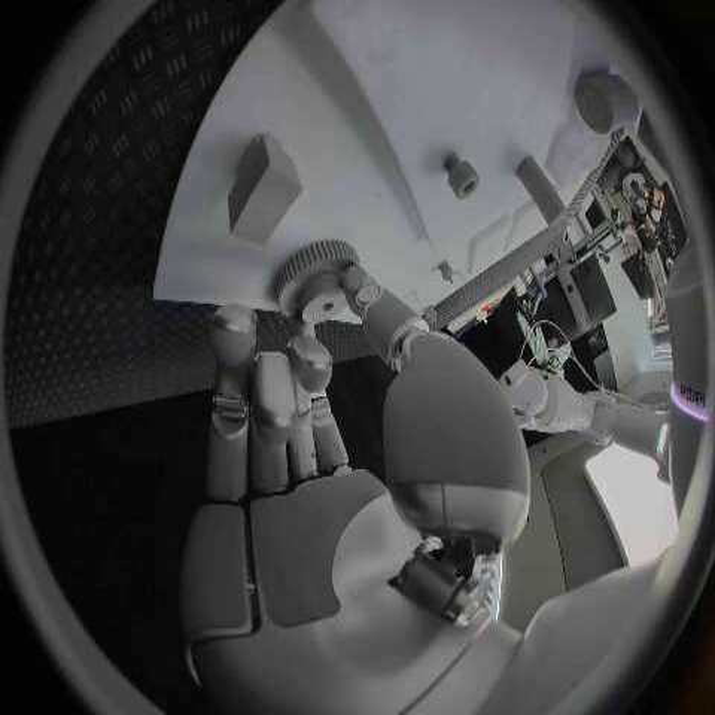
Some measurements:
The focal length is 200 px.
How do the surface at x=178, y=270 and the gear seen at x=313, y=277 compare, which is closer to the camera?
the surface at x=178, y=270

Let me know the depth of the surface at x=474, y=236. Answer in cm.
17.8cm

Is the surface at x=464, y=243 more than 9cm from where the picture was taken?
yes

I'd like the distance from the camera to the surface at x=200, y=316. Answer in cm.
11.3cm

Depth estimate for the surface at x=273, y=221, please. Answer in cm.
5.3cm

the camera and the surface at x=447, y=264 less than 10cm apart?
no

